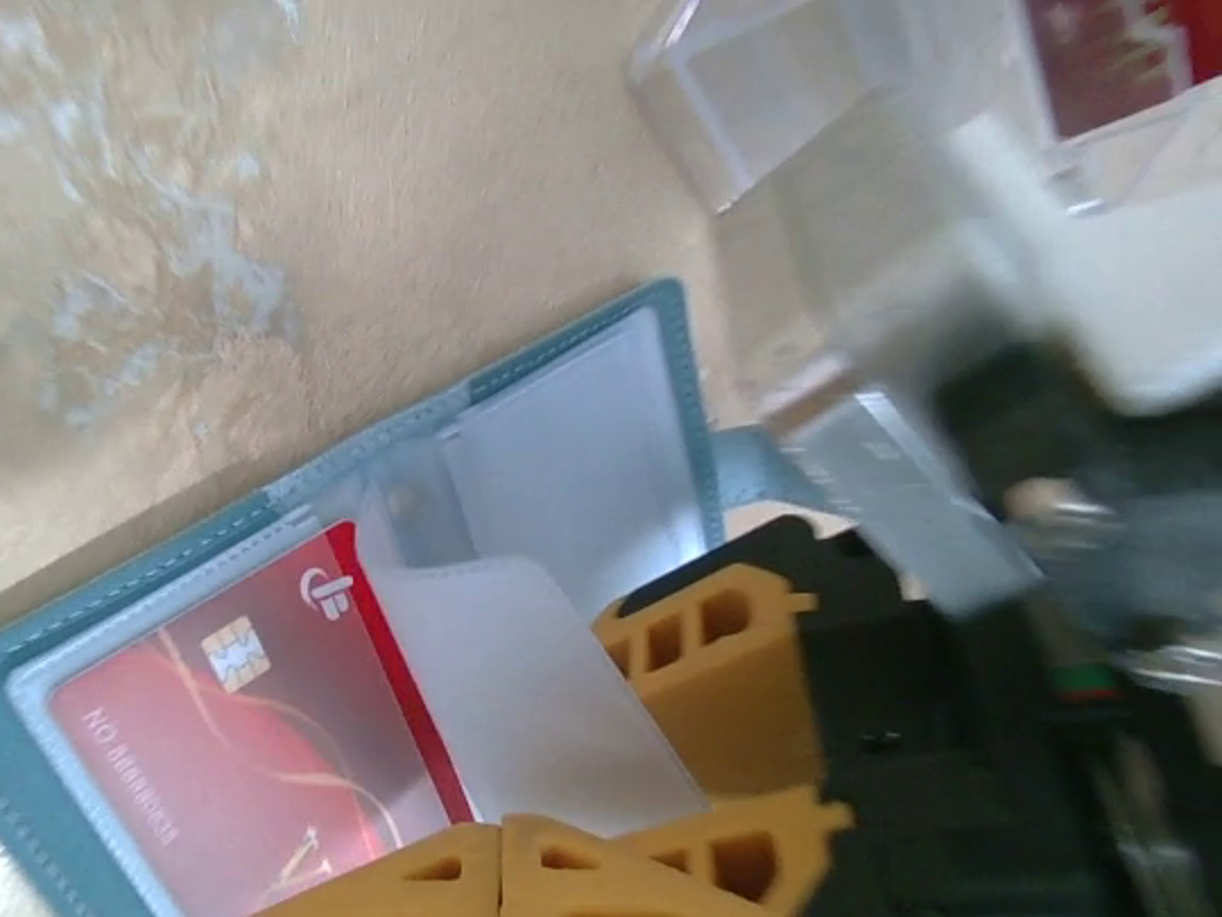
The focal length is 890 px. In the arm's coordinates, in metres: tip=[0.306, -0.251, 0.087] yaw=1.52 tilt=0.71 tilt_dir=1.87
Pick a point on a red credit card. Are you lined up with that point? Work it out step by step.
Red credit card: pixel (229, 748)
Going straight down, the gripper lands at: (240, 670)
Gap right in the picture ~ -0.002 m
Gap up in the picture ~ -0.014 m
Picture right, in the arm's axes = (cos(yaw), sin(yaw)) = (cos(1.52), sin(1.52)) = (0.051, 0.999)
Picture up, in the arm's axes = (-sin(yaw), cos(yaw)) = (-0.999, 0.051)
Move = gap right * picture right + gap up * picture up = -0.002 * (0.051, 0.999) + (-0.014) * (-0.999, 0.051) = (0.014, -0.003) m
New position = tip + move = (0.306, -0.251) + (0.014, -0.003) = (0.320, -0.254) m
Distance to move = sqrt(0.014**2 + (-0.003)**2) = 0.014 m
Lined up (within 0.02 m)? 0.014 < 0.02, so yes
